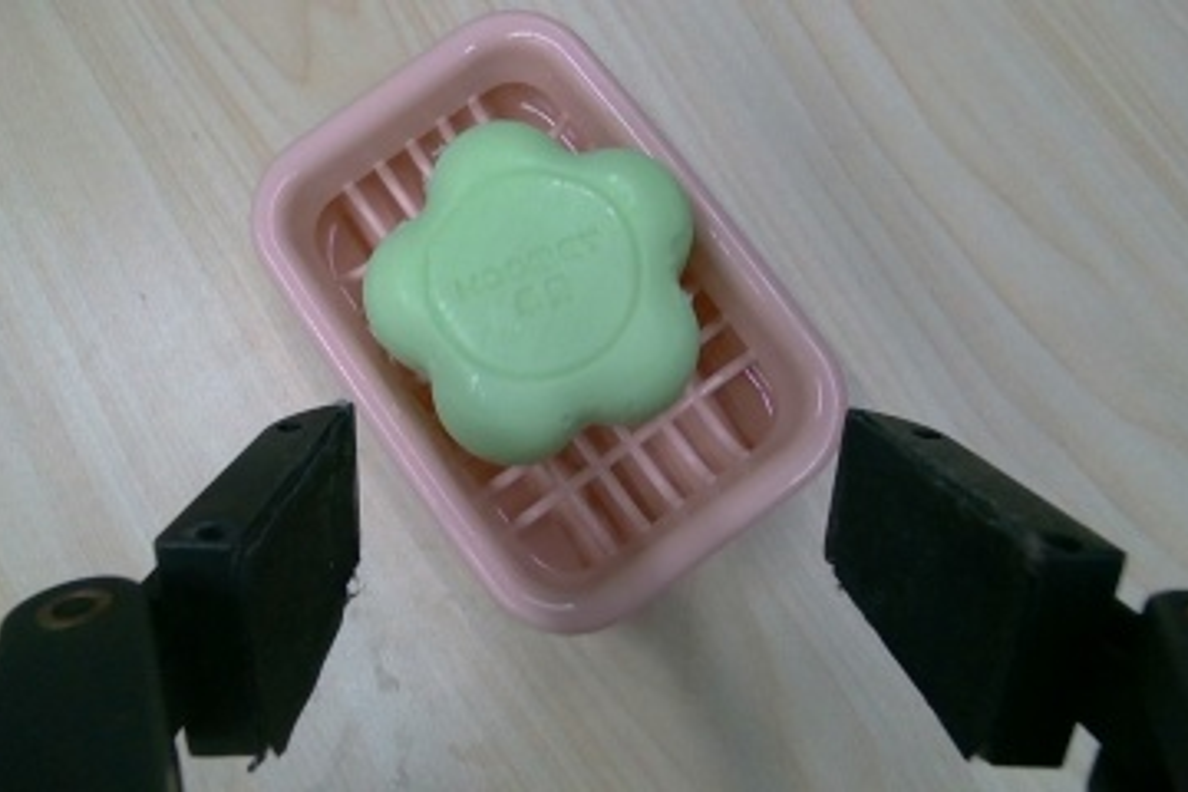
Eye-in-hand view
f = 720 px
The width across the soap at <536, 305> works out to 5.8 centimetres.
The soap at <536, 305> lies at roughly 12.7 centimetres from the camera.
